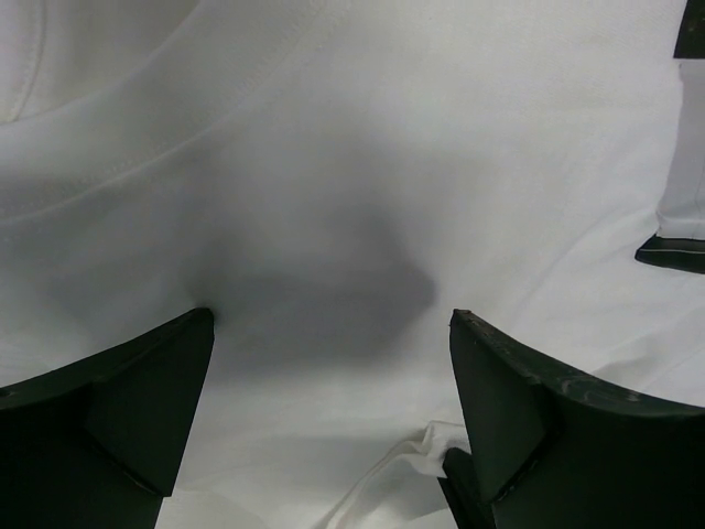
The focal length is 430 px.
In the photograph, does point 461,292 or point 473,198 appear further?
point 461,292

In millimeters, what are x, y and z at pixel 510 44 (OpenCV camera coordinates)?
(44, -59, 113)

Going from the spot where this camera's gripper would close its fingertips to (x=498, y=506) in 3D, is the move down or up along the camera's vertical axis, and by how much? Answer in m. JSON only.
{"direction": "down", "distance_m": 0.039}

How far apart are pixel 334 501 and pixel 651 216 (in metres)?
0.216

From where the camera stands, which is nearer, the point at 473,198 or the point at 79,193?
the point at 79,193

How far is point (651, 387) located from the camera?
0.235m

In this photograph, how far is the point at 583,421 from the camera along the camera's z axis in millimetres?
64

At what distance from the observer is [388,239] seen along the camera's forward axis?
14.3 cm

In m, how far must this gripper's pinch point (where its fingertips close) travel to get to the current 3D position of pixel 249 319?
0.028

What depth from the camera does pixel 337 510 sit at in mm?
258

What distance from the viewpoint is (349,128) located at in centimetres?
11.9

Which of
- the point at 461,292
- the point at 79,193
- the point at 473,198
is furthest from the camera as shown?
the point at 461,292

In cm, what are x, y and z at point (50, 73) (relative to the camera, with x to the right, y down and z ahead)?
(-6.7, -4.5, 9.8)

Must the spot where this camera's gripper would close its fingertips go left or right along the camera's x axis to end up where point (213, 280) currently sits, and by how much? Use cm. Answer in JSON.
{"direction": "left", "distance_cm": 3.7}

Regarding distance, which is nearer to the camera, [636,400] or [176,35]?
[636,400]

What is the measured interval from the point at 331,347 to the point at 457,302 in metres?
0.052

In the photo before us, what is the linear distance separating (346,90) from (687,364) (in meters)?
0.237

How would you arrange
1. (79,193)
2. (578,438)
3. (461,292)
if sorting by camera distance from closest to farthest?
(578,438) → (79,193) → (461,292)

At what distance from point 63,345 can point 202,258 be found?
2.36 inches

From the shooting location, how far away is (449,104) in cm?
12.0

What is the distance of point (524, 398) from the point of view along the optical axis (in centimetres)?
8.5

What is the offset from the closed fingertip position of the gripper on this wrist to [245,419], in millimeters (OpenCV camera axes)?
(-38, 49, 39)

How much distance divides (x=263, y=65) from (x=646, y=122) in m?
0.118

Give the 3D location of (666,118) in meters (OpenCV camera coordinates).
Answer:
(0.102, -0.047, 0.135)

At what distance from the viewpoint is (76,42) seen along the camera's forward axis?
3.75 inches

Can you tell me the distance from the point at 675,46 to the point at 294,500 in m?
0.257

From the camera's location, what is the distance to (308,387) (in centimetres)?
18.3
